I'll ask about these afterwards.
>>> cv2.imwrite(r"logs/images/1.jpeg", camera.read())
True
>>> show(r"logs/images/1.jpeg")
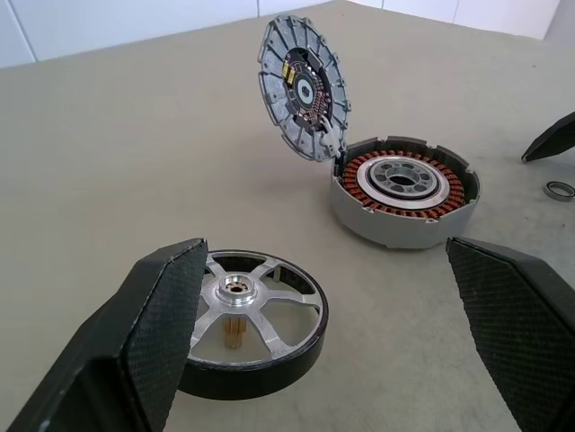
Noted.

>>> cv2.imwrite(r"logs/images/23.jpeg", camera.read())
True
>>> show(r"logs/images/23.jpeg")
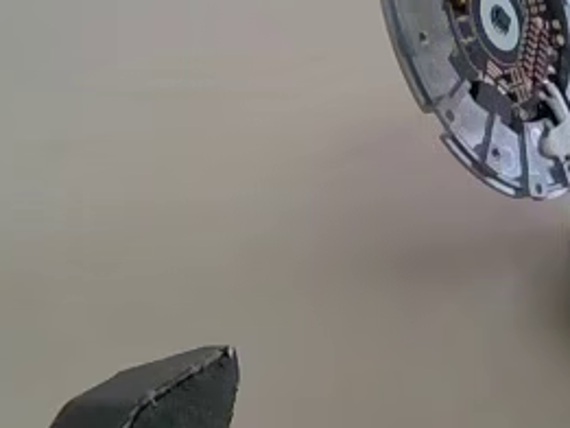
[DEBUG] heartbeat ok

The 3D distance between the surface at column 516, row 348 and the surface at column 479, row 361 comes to 0.4 inches.
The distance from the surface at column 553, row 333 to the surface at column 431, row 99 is 2.6 inches.
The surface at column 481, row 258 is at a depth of 9.5 inches.
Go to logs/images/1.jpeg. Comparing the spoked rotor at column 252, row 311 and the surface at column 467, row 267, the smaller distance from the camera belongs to the surface at column 467, row 267.
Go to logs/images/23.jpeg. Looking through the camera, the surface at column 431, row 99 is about 8.1 inches away.
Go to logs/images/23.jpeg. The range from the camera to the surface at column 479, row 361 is 8.2 inches.
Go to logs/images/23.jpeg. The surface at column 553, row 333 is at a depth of 8.4 inches.
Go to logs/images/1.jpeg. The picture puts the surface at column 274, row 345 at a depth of 5.3 inches.
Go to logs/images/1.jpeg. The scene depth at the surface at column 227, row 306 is 5.8 inches.
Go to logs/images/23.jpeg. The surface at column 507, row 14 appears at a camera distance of 8.5 inches.
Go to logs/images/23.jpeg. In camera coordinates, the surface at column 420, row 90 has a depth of 8.1 inches.
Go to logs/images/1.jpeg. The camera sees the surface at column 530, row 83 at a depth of 16.7 inches.
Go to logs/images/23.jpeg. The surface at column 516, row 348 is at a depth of 8.3 inches.
